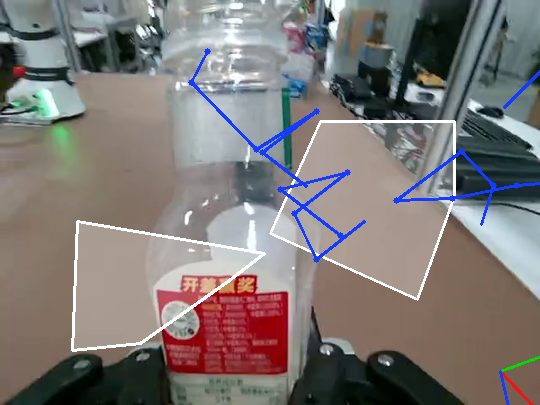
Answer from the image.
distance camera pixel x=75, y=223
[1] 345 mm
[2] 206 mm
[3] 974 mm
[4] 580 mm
4
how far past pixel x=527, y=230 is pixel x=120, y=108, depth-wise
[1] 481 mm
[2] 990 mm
1
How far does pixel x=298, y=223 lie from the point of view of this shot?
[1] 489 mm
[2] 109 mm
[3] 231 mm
2
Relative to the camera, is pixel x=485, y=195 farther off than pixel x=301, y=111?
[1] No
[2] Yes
1
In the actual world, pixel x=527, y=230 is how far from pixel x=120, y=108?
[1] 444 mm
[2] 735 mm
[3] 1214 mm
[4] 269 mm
3
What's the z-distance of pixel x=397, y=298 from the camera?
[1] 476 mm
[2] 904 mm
1
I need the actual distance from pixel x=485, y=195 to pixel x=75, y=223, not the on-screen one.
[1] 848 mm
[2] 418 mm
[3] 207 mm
1
